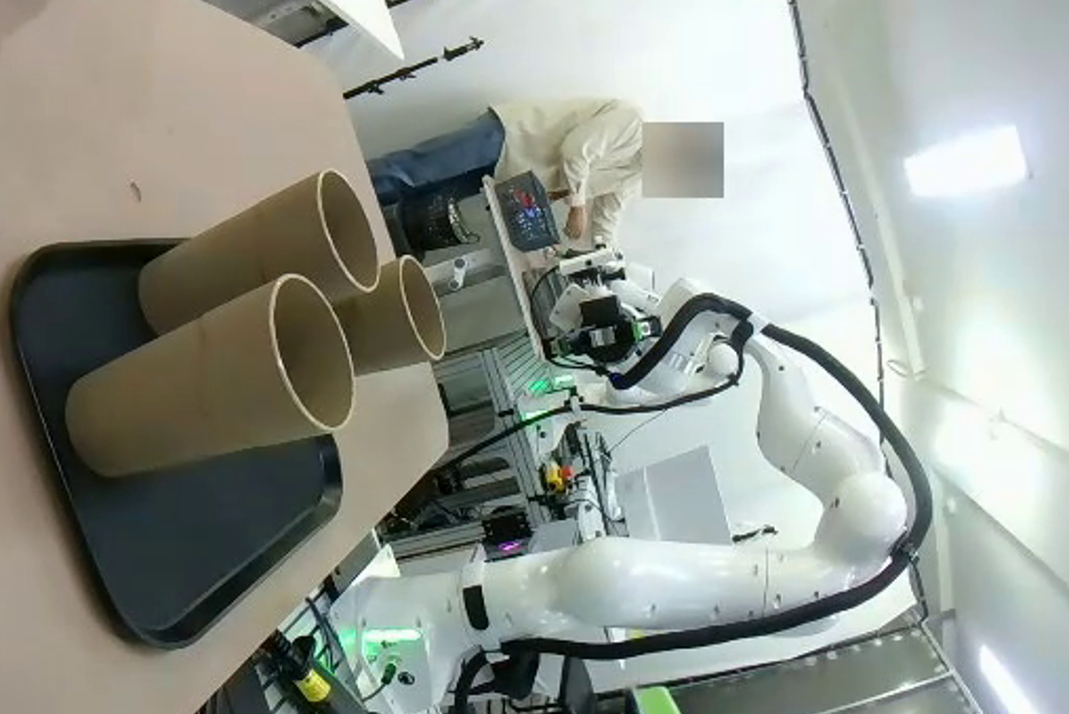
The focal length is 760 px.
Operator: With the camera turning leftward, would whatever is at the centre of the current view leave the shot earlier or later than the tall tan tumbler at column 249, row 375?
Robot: earlier
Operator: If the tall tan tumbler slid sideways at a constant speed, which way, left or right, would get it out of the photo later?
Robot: right
